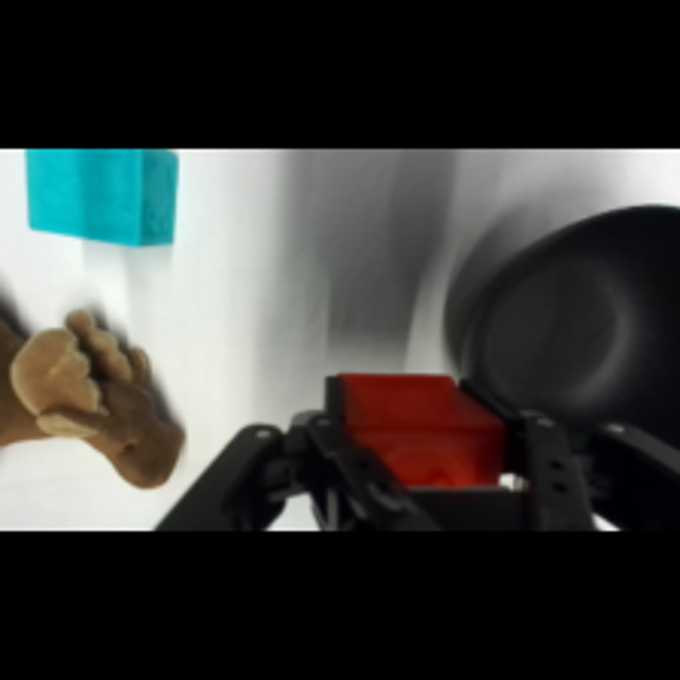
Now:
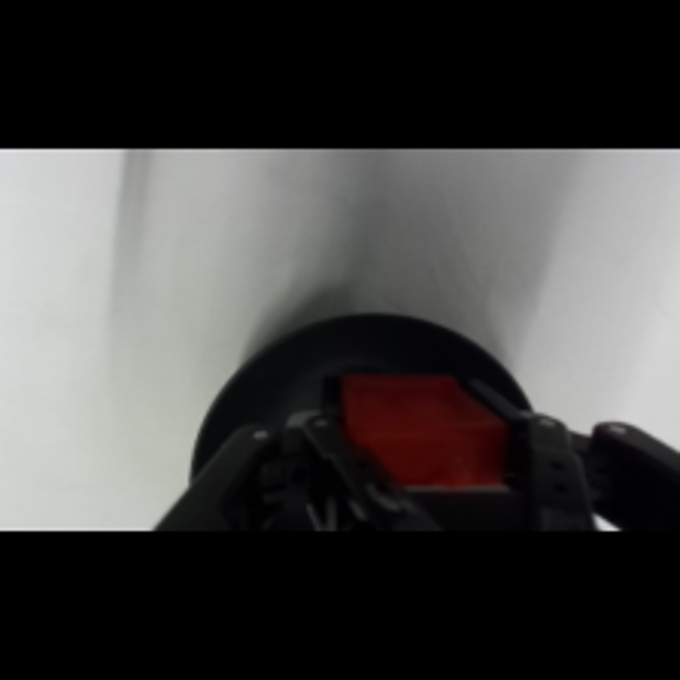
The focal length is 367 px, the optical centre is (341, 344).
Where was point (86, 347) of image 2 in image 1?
[316, 288]
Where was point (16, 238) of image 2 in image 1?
[253, 198]
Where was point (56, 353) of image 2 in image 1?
[291, 297]
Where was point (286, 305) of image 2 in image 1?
[486, 225]
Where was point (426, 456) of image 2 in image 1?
moved
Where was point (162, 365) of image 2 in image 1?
[380, 296]
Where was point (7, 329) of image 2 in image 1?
[250, 281]
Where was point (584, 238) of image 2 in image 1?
out of view
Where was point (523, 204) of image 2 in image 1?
out of view
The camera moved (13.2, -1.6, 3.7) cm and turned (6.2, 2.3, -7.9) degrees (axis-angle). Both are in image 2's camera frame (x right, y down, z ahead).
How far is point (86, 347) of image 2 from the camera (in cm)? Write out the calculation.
In image 1: (316, 288)
Lens distortion: small
Without the rotation = (316, 288) rotated by (-6.2, -2.3, 7.9) degrees = (307, 324)
Shift in x = 307 - 86 = 221 px
Pixels from centre = 307 - 341 = -34 px
Depth = (focal length * move right - pixels from centre * move ahead) / shift = (367 * 13.2 - (-34) * 3.7) / 221 = (4844.4 - (-125.8)) / 221 = 4970.2 / 221 = 22.5 cm
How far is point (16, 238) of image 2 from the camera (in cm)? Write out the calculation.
In image 1: (253, 198)
Lens distortion: small
Without the rotation = (253, 198) rotated by (-6.2, -2.3, 7.9) degrees = (259, 230)
Shift in x = 259 - 16 = 243 px
Pixels from centre = 259 - 341 = -82 px
Depth = (focal length * move right - pixels from centre * move ahead) / shift = (367 * 13.2 - (-82) * 3.7) / 243 = (4844.4 - (-303.4)) / 243 = 5147.8 / 243 = 21.2 cm
